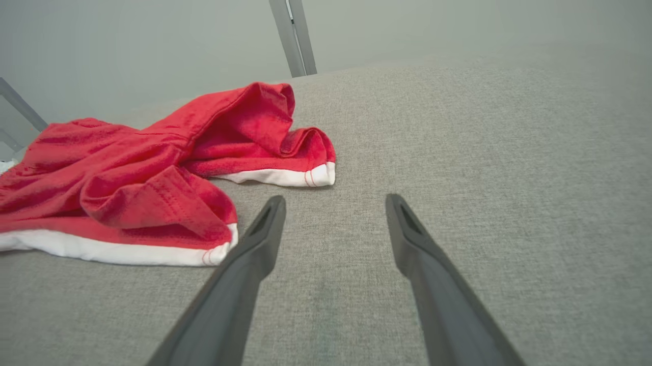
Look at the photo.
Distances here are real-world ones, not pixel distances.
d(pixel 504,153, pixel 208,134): 236 mm
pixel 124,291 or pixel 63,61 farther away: pixel 63,61
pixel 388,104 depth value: 256 mm
